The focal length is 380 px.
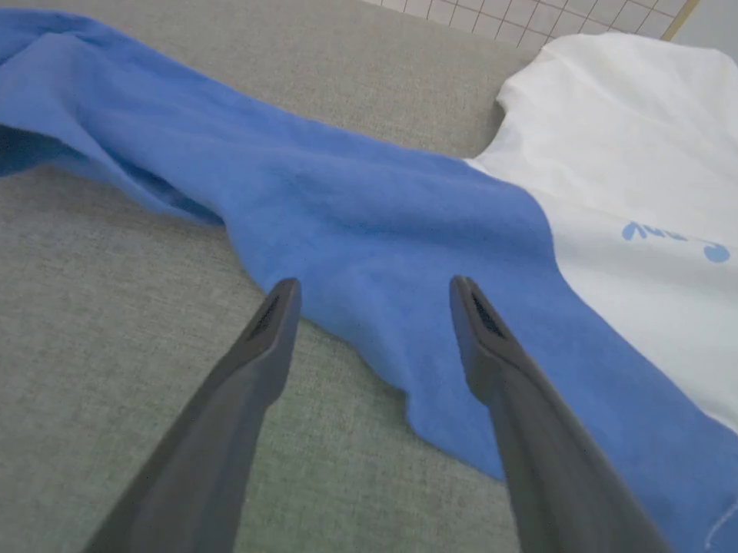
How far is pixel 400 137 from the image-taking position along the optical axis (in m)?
0.208

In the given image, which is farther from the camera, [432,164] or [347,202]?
[432,164]

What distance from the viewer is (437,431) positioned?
0.128m

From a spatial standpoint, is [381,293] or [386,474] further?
[381,293]

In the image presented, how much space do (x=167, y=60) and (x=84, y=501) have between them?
0.191 meters

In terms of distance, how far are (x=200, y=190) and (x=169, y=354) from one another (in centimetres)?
6.5

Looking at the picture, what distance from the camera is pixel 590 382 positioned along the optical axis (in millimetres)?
147

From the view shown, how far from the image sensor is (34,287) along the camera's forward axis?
131mm

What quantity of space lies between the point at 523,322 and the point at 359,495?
0.294 ft

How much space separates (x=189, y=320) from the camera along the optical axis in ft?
0.443

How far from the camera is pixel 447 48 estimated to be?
11.47 inches

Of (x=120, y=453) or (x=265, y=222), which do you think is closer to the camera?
(x=120, y=453)

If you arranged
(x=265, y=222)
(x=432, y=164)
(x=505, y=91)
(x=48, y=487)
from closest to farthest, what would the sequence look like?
1. (x=48, y=487)
2. (x=265, y=222)
3. (x=432, y=164)
4. (x=505, y=91)

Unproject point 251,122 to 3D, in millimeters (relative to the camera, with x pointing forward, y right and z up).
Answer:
(180, -57, 76)

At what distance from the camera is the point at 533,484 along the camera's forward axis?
2.49 inches

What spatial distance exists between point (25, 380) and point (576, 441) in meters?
0.156

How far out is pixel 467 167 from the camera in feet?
0.601

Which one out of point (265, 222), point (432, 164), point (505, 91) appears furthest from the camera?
point (505, 91)

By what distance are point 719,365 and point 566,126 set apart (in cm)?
15.4

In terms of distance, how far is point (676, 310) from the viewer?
17.0cm

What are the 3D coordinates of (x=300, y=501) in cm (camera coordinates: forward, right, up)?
(11.5, -2.1, -6.8)

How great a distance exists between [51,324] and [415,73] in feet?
0.815

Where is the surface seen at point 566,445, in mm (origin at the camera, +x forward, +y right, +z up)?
(64, 33, -29)
